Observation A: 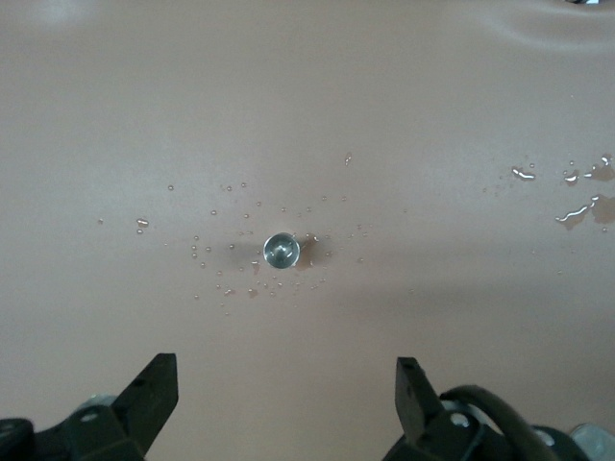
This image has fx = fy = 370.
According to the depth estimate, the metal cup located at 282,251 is 59.3 centimeters from the camera.
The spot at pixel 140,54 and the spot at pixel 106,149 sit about 16.2 centimeters from each other.
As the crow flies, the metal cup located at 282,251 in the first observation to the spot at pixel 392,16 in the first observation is 42.2 centimeters.
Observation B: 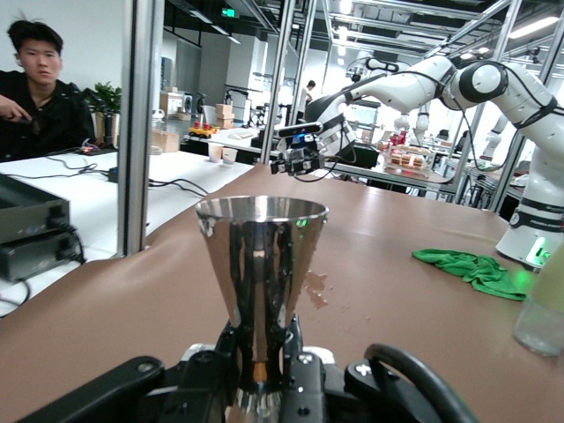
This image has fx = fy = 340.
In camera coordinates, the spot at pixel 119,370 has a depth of 11.0 centimeters.
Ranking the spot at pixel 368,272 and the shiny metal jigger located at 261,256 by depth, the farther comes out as the spot at pixel 368,272.
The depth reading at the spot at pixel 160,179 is 125.2 centimeters.
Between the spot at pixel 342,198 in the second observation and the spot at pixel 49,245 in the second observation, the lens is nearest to the spot at pixel 49,245 in the second observation.
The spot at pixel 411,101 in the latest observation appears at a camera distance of 74.5 centimeters.
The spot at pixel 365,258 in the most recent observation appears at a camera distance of 85.3 centimeters.
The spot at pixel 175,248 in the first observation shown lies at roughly 60.9 centimeters from the camera.
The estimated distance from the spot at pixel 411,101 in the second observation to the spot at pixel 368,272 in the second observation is 39.1 centimeters.
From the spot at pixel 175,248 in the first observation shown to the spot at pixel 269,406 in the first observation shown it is 31.1 centimeters.
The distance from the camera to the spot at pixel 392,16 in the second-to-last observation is 60.3 centimeters.
